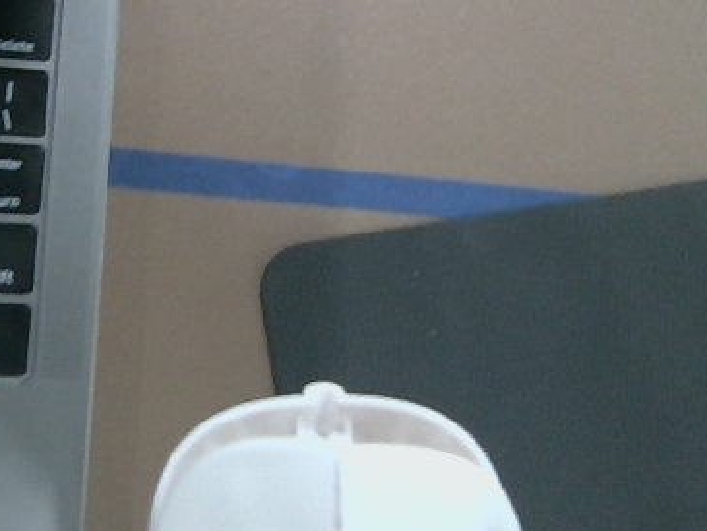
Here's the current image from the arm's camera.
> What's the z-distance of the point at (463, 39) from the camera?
245 millimeters.
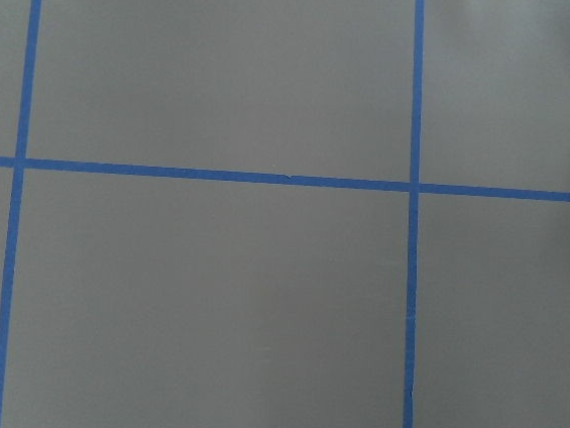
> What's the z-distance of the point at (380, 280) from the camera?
481 millimeters.
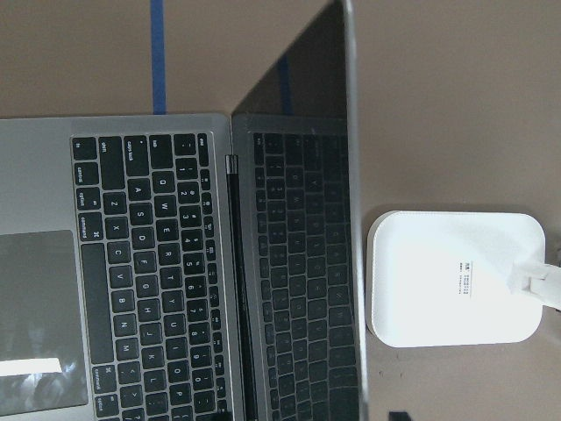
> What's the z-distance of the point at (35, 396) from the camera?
311 millimeters.
